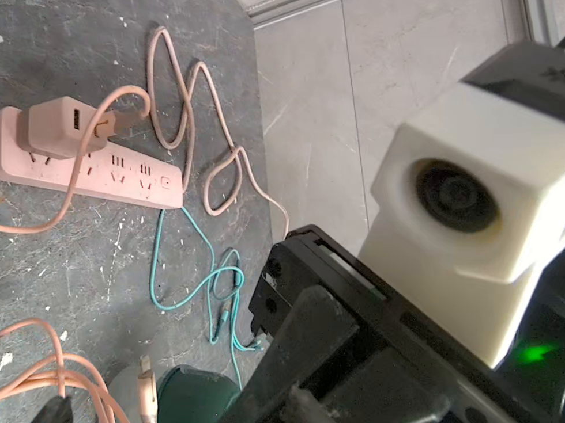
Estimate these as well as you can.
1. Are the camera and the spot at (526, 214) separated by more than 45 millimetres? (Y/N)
Y
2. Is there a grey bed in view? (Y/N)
N
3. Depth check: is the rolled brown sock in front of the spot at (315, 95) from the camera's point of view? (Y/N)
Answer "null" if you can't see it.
null
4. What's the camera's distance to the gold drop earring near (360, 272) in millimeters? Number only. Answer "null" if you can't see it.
null
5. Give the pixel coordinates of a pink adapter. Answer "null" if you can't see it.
(58, 127)
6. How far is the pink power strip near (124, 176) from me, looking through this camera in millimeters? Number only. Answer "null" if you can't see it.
325
